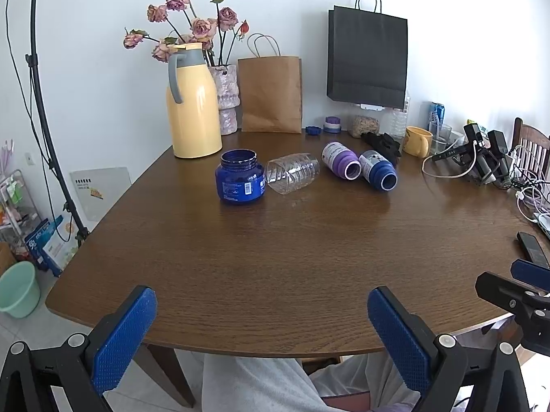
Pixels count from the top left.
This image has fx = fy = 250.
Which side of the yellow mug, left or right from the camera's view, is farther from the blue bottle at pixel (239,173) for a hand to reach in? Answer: Right
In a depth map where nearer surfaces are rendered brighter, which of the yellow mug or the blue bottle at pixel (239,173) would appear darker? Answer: The yellow mug
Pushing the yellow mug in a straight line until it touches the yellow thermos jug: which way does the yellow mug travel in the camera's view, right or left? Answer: Left
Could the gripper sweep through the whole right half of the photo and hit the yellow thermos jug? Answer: No
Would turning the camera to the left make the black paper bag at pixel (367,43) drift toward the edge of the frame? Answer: Yes
